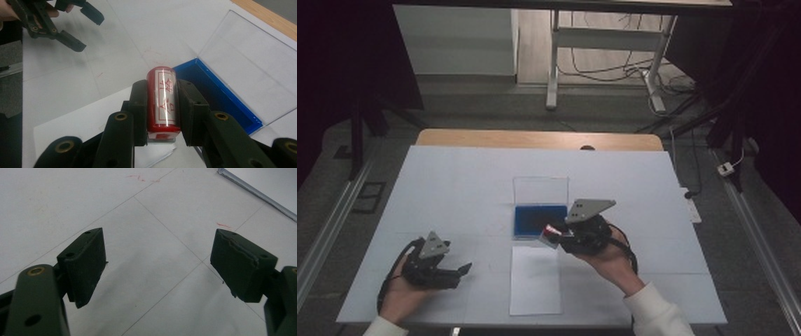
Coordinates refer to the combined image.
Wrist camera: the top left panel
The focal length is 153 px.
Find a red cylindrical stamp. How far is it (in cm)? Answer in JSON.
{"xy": [161, 100], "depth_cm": 8.9}
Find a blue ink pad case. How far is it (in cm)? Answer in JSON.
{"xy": [224, 101], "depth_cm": 20.7}
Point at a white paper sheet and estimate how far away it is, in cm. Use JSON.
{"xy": [87, 116], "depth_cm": 20.6}
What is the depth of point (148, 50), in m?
0.287
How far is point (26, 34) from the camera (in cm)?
30.8
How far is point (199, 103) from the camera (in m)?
0.075
